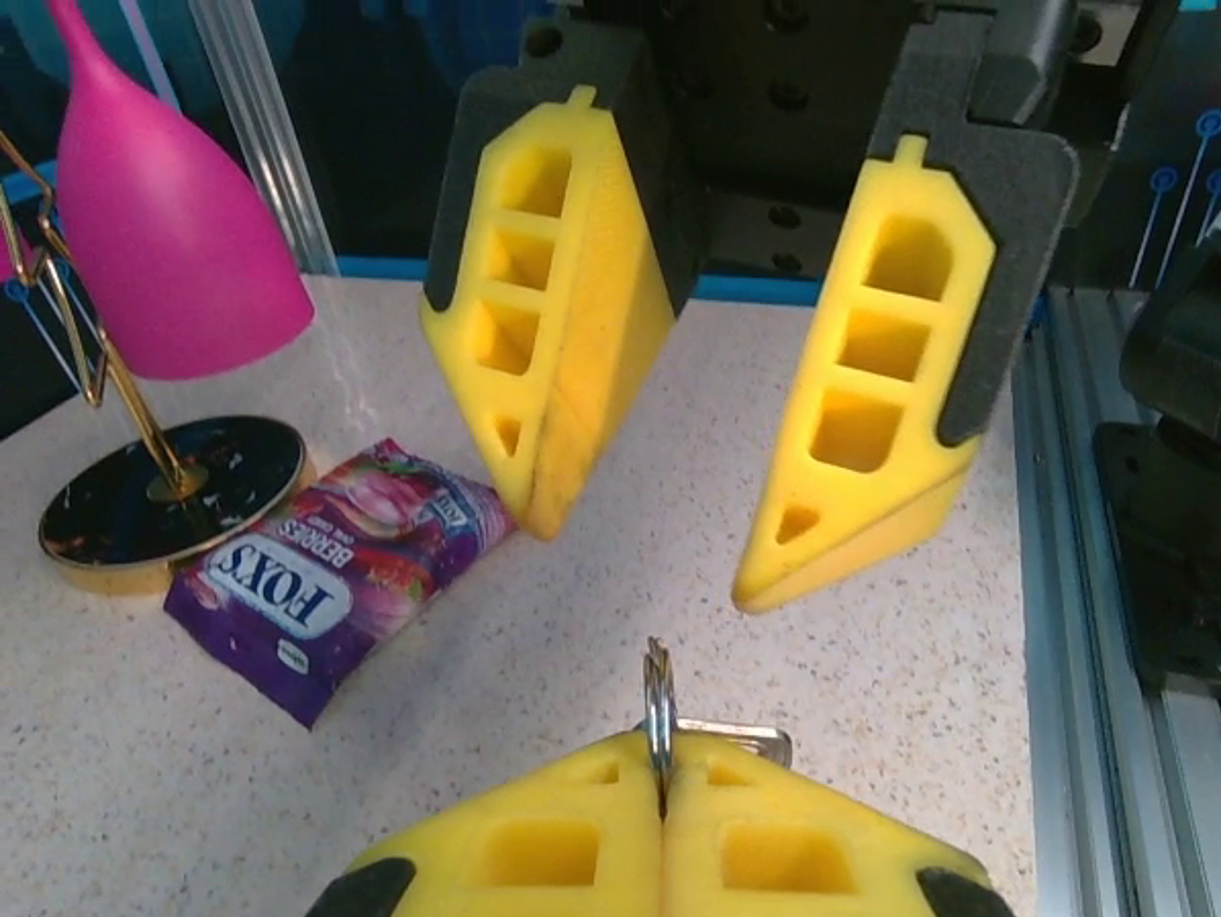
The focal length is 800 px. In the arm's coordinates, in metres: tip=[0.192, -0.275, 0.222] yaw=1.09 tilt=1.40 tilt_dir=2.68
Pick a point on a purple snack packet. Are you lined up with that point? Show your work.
Purple snack packet: pixel (292, 601)
Going straight down, the gripper lands at: (664, 781)
Offset right in the picture ≈ -0.198 m
Offset up in the picture ≈ 0.222 m
Picture right, in the arm's axes = (cos(yaw), sin(yaw)) = (cos(1.09), sin(1.09)) = (0.462, 0.887)
Picture up, in the arm's axes = (-sin(yaw), cos(yaw)) = (-0.887, 0.462)
Move = offset right × picture right + offset up × picture up = -0.198 × (0.462, 0.887) + 0.222 × (-0.887, 0.462) = (-0.288, -0.073) m
Target = tip + move = (0.192, -0.275) + (-0.288, -0.073) = (-0.096, -0.348) m
Length of the move = √((-0.288)² + (-0.073)²) = 0.297 m
Lined up (within 0.02 m)? 0.297 ≥ 0.02, so no
